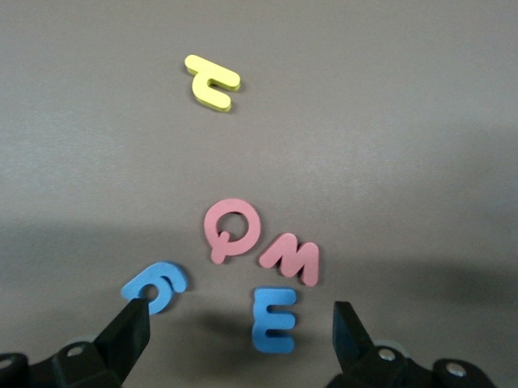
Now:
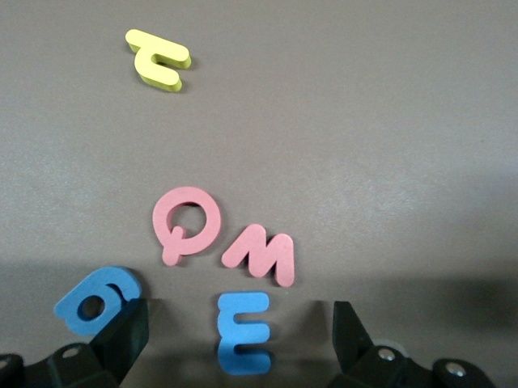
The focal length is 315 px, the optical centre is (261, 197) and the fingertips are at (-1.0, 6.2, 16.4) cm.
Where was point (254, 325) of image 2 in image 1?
[283, 315]
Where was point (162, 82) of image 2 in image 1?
[215, 104]
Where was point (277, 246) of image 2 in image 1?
[305, 253]
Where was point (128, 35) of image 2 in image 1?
[187, 60]
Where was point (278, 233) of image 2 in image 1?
[306, 241]
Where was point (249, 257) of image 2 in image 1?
[282, 260]
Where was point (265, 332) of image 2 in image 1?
[291, 321]
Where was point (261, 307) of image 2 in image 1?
[290, 301]
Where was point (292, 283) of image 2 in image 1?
[315, 283]
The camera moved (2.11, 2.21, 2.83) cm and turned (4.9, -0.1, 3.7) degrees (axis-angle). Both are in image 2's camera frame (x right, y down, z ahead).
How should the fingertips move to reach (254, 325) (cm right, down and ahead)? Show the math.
In image 1: (283, 315)
Lens distortion: small
Without the rotation = (283, 315) rotated by (-4.9, 0.1, -3.7) degrees = (293, 345)
Disparity in x = 293 - 254 = 39 px
Pixels from centre = 293 - 261 = 32 px
Depth = (focal length * move right - pixels from centre * move ahead) / disparity = (315 * 2.11 - 32 * 2.83) / 39 = (664.65 - 90.56) / 39 = 574.09 / 39 = 14.7 cm
Right of the camera = (x - centre x) * depth / focal length = (254 - 261) * 14.7 / 315 = -0.3 cm
Down from the camera = (y - centre y) * depth / focal length = (325 - 197) * 14.7 / 315 = 6.0 cm
Offset = (right, down, depth) - fingertips = (-0.3, 6.0, 14.7) - (-1.0, 6.2, 16.4) = (0.7, -0.2, -1.7) cm
Would closing now pinch that exact spot? yes
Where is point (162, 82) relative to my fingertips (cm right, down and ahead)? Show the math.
In image 1: (215, 104)
Lens distortion: small
Without the rotation = (215, 104) rotated by (-4.9, 0.1, -3.7) degrees = (212, 136)
Disparity in y = 136 - 82 = 54 px
Pixels from centre = 136 - 197 = -61 px
Depth = (focal length * move down - pixels from centre * move ahead) / disparity = (315 * 2.21 - (-61) * 2.83) / 54 = (696.15 - (-172.63)) / 54 = 868.78 / 54 = 16.1 cm
Right of the camera = (x - centre x) * depth / focal length = (162 - 261) * 16.1 / 315 = -5.1 cm
Down from the camera = (y - centre y) * depth / focal length = (82 - 197) * 16.1 / 315 = -5.9 cm
Offset = (right, down, depth) - fingertips = (-5.1, -5.9, 16.1) - (-1.0, 6.2, 16.4) = (-4.1, -12.1, -0.3) cm
Would closing now pinch that exact spot? no
